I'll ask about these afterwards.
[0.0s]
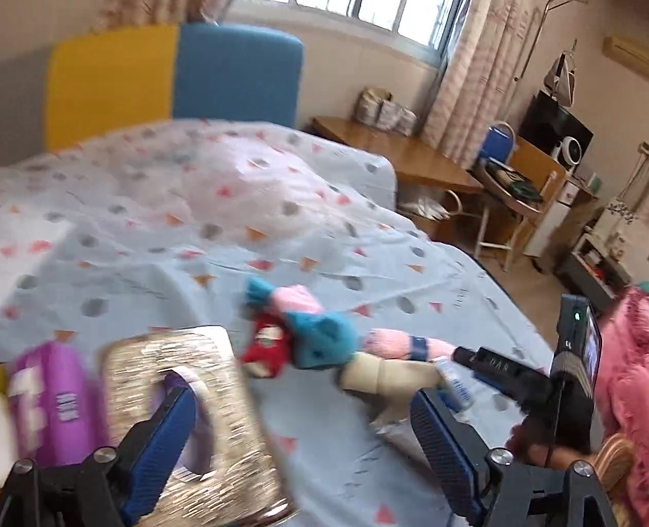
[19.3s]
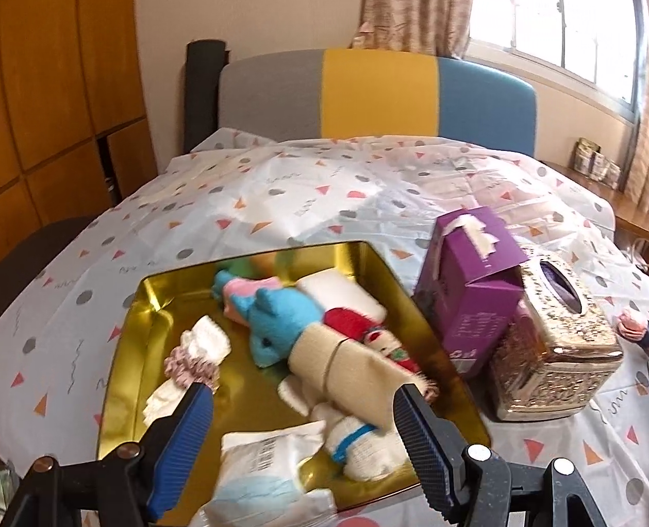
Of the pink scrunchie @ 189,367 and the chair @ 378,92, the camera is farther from the chair.
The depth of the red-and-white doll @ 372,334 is 0.258 meters.
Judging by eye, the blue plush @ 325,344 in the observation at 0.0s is 0.333 meters from the camera.
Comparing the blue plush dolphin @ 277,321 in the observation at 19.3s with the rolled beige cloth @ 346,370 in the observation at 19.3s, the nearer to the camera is the rolled beige cloth.
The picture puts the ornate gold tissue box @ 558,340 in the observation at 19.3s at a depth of 0.191 meters.
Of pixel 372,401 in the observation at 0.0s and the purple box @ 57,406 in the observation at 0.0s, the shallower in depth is the purple box @ 57,406 in the observation at 0.0s.
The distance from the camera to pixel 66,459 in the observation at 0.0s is 0.105 meters.
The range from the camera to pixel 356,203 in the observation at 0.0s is 0.662 meters.
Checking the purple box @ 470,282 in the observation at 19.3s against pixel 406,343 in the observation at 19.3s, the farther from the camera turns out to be pixel 406,343 in the observation at 19.3s.
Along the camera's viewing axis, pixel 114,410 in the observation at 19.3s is 0.196 meters out.
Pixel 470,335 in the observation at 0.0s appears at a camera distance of 0.483 meters.
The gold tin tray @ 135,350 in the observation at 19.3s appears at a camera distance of 0.271 meters.
